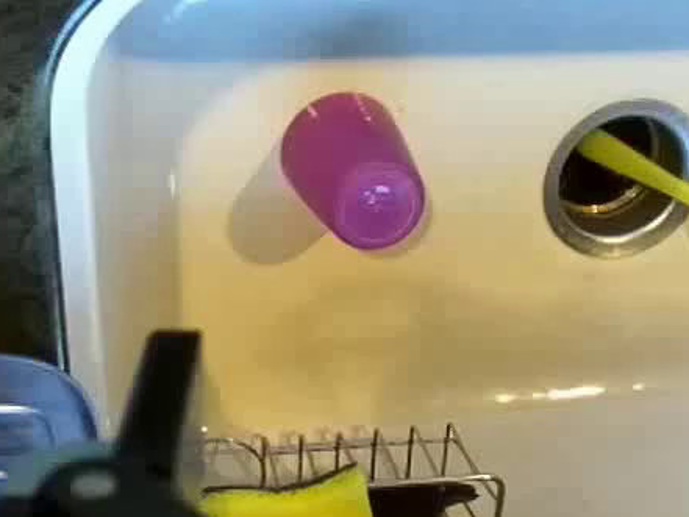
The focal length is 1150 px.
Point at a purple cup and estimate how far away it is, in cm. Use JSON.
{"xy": [349, 166], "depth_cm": 63.3}
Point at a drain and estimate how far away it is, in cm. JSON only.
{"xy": [613, 216], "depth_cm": 77.8}
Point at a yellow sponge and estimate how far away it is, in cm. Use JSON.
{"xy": [314, 513], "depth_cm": 62.4}
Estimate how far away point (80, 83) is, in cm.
45.2
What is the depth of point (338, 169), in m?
0.640
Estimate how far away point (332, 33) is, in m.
0.675
